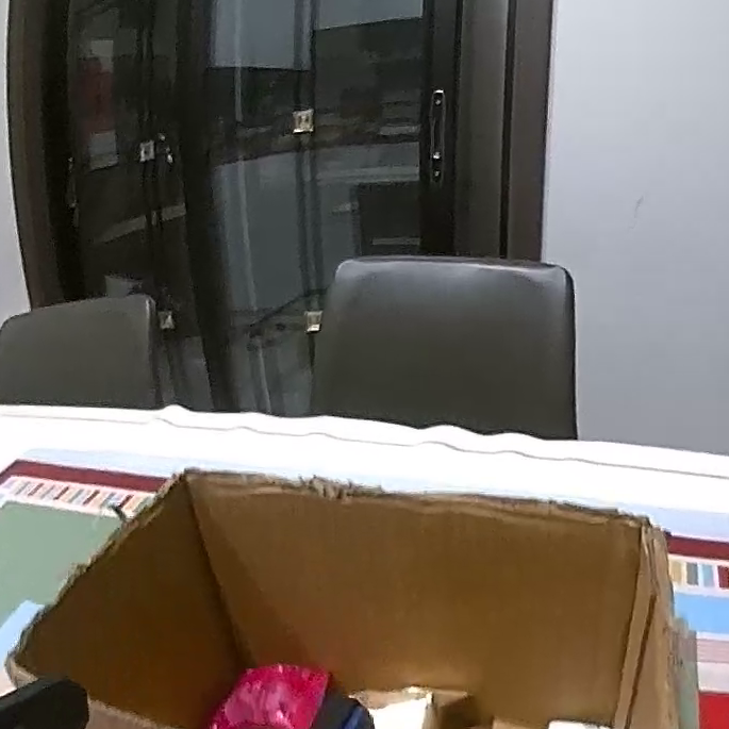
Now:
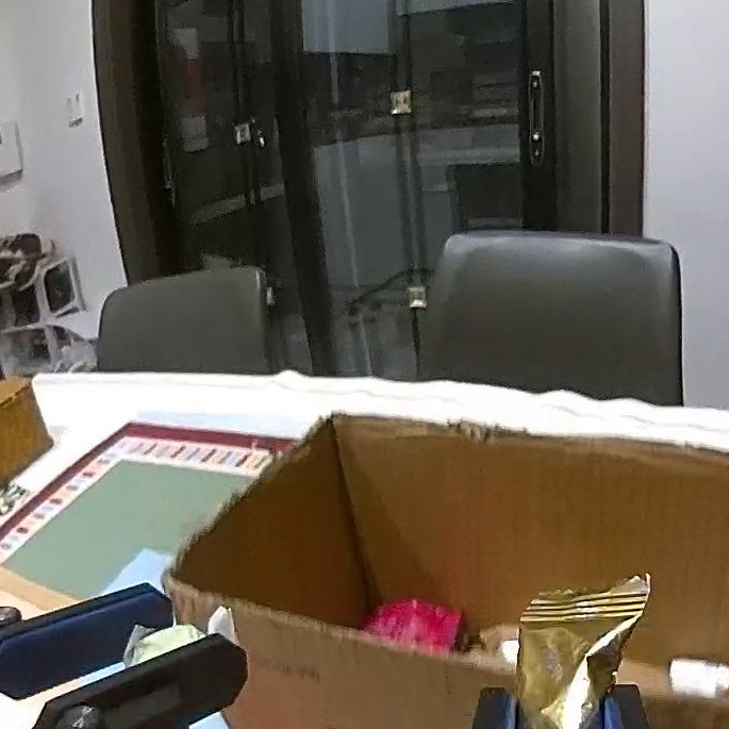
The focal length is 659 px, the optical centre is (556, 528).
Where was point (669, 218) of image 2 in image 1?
[568, 240]
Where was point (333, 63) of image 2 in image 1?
[238, 79]
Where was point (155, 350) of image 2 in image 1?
[47, 381]
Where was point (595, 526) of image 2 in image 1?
[459, 586]
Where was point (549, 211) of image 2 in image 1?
[447, 233]
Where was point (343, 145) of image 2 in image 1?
[243, 164]
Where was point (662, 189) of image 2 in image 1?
[561, 211]
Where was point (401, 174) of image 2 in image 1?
[301, 194]
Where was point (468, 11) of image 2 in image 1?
[381, 27]
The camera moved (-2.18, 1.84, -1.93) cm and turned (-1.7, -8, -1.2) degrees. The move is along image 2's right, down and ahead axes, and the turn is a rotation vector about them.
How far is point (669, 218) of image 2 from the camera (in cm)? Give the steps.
Same point in image 1: (568, 240)
Lens distortion: too large to triangulate
Depth ≈ 120.6 cm
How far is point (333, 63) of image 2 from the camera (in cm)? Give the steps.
Same point in image 1: (238, 79)
Lens distortion: too large to triangulate
Depth ≈ 124.1 cm
